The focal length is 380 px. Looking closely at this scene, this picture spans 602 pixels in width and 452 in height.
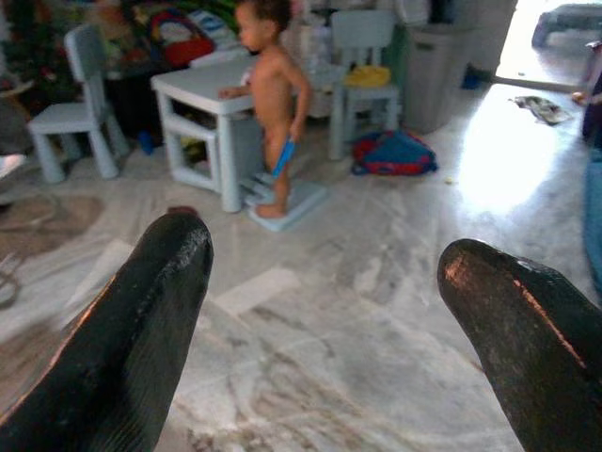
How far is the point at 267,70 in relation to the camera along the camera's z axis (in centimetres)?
117.7

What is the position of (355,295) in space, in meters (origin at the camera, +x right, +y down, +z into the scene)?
(0.158, 0.216, 1.181)

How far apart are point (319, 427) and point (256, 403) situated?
0.156 m

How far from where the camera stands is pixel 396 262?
1305 millimetres

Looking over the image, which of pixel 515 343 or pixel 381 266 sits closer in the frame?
pixel 515 343

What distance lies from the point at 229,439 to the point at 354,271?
62.3 cm

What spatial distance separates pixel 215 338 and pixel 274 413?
0.264 metres

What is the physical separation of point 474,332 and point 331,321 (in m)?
1.039

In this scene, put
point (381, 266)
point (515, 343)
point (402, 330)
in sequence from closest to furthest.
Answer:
point (515, 343)
point (402, 330)
point (381, 266)

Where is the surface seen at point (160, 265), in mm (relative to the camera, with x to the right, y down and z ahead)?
(-27, 8, 74)

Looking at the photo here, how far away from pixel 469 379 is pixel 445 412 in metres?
0.122

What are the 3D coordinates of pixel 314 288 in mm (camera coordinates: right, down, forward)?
(35, 199, 1199)

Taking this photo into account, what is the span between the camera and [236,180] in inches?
57.79

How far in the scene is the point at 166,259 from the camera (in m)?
0.076

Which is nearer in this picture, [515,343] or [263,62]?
[515,343]

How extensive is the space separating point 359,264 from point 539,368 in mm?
1238

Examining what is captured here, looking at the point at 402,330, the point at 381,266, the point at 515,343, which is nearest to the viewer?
the point at 515,343

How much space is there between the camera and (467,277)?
0.092 meters

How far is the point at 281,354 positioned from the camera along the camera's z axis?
39.72 inches

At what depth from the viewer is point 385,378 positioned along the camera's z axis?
3.153 ft

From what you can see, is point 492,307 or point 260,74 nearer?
point 492,307

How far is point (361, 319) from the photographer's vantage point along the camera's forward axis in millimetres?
1107

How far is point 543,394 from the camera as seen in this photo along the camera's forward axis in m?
0.067
